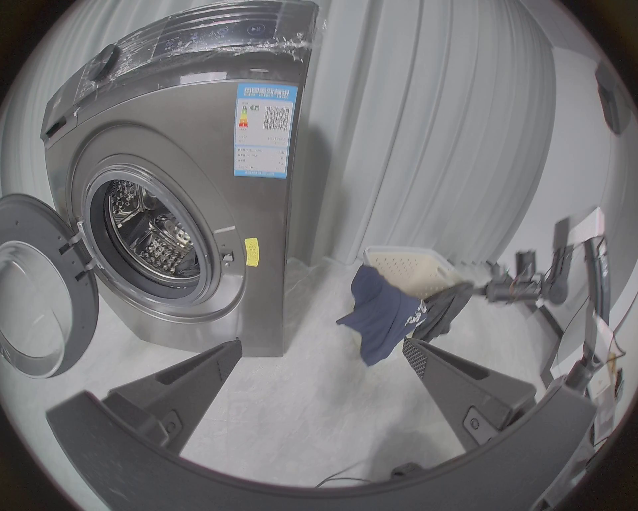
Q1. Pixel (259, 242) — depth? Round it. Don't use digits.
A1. twenty-six centimetres

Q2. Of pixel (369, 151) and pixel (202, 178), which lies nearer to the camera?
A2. pixel (202, 178)

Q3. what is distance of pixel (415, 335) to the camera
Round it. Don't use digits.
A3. forty-eight centimetres

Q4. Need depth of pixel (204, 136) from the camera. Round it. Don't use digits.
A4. sixteen centimetres

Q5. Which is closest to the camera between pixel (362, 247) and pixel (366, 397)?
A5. pixel (366, 397)

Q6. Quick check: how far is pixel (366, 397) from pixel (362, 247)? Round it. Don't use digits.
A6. eighty centimetres

